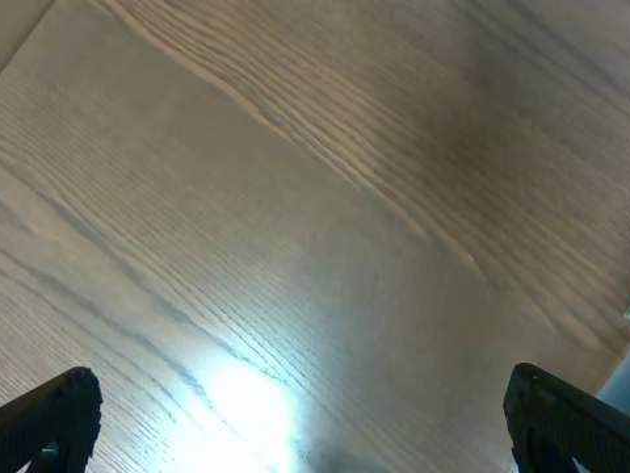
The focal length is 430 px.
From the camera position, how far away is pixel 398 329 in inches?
15.31

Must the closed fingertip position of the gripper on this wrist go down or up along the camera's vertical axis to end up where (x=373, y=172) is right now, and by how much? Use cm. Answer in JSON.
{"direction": "up", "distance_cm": 9.3}

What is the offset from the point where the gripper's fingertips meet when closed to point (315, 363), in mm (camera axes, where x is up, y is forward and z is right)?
(-82, 294, 6)

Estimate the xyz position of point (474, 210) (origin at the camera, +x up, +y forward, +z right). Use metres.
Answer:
(0.023, 0.395, 0.144)

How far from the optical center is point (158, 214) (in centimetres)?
40.5

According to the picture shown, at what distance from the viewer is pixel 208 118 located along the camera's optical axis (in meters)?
0.411

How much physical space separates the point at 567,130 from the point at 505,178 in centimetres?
7.1

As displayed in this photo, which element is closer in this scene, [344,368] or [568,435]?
[568,435]

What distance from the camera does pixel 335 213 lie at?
1.310 feet

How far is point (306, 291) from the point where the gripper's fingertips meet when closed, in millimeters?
300

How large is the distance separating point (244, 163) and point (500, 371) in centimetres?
29.9

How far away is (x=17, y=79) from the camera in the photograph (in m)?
0.421

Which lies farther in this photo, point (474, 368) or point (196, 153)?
point (196, 153)

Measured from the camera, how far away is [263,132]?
408 mm

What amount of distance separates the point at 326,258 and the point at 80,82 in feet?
1.003

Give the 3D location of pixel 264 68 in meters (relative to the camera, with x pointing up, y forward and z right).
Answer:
(0.163, 0.413, -0.050)

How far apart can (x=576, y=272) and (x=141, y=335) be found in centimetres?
40.2

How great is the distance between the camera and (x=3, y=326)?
40.1 cm

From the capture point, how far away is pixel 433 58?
0.408 m

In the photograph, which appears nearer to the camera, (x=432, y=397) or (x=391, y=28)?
(x=432, y=397)

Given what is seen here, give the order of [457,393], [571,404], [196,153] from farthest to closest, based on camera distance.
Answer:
1. [196,153]
2. [457,393]
3. [571,404]

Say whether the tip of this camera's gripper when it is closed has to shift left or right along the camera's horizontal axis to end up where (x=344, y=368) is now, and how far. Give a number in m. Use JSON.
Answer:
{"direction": "right", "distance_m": 0.032}

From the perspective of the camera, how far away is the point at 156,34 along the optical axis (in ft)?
1.377

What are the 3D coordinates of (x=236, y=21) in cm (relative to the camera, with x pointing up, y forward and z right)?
(21.3, 41.8, -7.8)

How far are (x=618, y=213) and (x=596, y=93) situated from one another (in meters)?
0.111

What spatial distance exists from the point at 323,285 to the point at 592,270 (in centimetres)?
23.9

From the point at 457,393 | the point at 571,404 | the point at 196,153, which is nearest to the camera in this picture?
the point at 571,404
